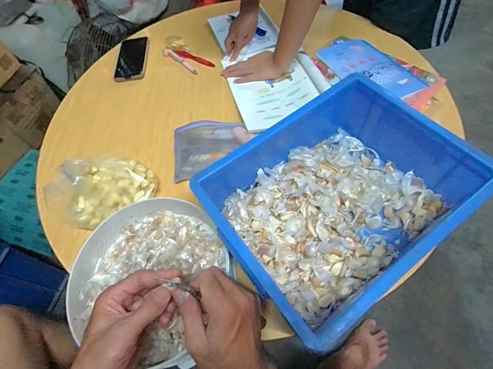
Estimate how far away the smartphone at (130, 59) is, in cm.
74.5
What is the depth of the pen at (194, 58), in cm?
71.3
